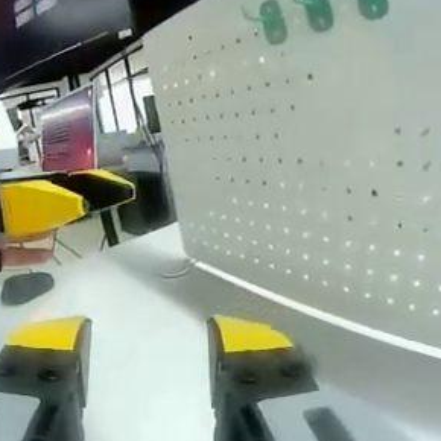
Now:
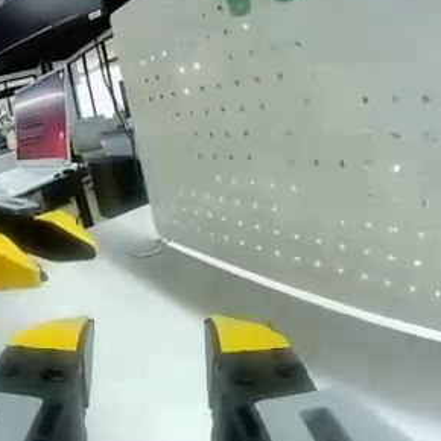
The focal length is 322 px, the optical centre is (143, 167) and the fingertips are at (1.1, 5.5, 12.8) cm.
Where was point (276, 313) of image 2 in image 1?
[299, 333]
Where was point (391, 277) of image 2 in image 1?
[413, 301]
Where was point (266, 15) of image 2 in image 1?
[300, 43]
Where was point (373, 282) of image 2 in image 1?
[396, 305]
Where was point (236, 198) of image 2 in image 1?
[266, 222]
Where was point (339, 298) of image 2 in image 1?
[363, 322]
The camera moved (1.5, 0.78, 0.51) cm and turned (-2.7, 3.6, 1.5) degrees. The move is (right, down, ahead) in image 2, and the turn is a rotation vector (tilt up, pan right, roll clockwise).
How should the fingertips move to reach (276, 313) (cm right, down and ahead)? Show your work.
Same point in image 1: (299, 333)
Lens distortion: too large to triangulate
Depth by eye ≈ 28.8 cm
Right of the camera ≈ 13.7 cm
Down from the camera ≈ 15.0 cm
Offset = (right, down, depth) − fingertips = (13.7, 15.0, 28.8) − (1.1, 5.5, 12.8) = (12.6, 9.5, 16.0) cm
Is that point where the fingertips would close? no
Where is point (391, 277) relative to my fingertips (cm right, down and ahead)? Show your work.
Same point in image 1: (413, 301)
Lens distortion: too large to triangulate
Depth by eye ≈ 20.2 cm
Right of the camera ≈ 21.1 cm
Down from the camera ≈ 9.4 cm
Offset = (right, down, depth) − fingertips = (21.1, 9.4, 20.2) − (1.1, 5.5, 12.8) = (20.0, 3.9, 7.4) cm
Is that point where the fingertips would close? no
